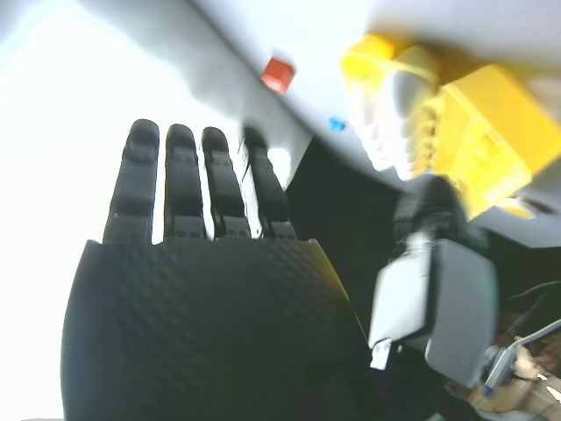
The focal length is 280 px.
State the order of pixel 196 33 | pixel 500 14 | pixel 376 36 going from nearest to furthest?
pixel 500 14, pixel 376 36, pixel 196 33

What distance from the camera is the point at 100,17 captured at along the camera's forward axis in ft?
1.03

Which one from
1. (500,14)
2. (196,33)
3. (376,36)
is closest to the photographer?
(500,14)

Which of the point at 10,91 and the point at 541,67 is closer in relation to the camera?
the point at 541,67

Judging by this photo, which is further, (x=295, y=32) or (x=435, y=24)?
(x=295, y=32)

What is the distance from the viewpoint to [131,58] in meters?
0.35

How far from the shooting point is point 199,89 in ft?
1.41

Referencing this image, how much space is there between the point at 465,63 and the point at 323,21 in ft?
0.45

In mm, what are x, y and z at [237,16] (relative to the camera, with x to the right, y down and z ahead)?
(-57, -268, 345)

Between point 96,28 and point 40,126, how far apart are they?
135 mm

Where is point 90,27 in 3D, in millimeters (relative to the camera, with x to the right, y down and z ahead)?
(-226, -234, 310)

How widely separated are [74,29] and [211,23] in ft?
0.61

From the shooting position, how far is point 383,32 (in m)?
0.23

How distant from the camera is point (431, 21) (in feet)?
0.65

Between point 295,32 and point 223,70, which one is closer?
point 295,32

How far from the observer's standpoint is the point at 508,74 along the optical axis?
0.20 m

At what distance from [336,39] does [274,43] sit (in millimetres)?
111

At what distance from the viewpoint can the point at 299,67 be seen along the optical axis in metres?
0.38

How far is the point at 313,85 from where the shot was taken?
417mm

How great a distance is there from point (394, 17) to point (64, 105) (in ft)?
1.17

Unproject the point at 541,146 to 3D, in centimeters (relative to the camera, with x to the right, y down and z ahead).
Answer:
(18.4, -5.7, 18.7)

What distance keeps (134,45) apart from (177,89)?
75mm

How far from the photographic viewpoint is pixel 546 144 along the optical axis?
188mm
